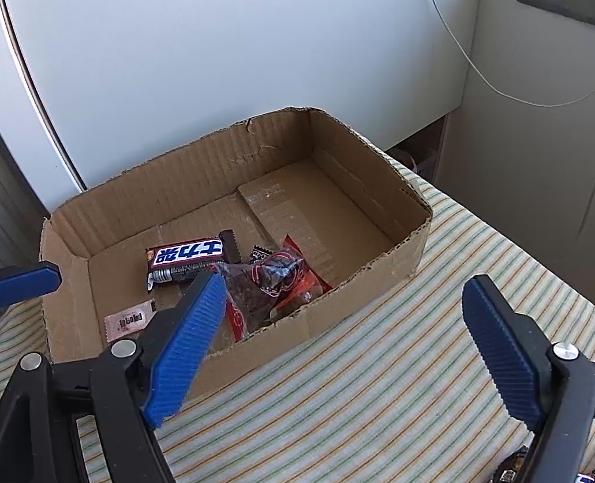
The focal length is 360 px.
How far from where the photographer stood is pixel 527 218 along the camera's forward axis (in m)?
0.58

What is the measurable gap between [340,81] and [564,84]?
1.170 feet

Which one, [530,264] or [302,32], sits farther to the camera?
[302,32]

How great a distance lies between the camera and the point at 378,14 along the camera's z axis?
1.143 ft

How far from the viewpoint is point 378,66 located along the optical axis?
408 mm

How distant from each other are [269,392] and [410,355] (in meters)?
0.09

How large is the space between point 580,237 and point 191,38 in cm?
66.5

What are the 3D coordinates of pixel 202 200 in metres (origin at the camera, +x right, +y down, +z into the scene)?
(-0.086, -0.035, 0.313)

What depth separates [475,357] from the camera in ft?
0.69

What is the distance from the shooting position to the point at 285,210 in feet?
0.98

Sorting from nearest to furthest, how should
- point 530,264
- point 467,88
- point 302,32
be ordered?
point 530,264, point 302,32, point 467,88

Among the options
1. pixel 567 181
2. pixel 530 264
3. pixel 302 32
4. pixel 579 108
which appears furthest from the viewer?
pixel 567 181

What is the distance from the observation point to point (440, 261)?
0.26 m

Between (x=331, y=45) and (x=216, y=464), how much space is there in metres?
0.40

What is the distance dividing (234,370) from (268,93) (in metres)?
0.27

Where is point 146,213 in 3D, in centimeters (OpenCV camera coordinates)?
(-13.3, -2.0, 29.2)

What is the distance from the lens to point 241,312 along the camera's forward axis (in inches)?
8.41

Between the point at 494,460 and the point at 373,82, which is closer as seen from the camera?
the point at 494,460

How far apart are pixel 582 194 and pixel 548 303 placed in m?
0.39

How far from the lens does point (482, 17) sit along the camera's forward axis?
0.44 metres

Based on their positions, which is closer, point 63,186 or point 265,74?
point 63,186

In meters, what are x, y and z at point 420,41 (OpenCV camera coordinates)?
(0.170, -0.278, 0.421)

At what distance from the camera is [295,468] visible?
0.18 m
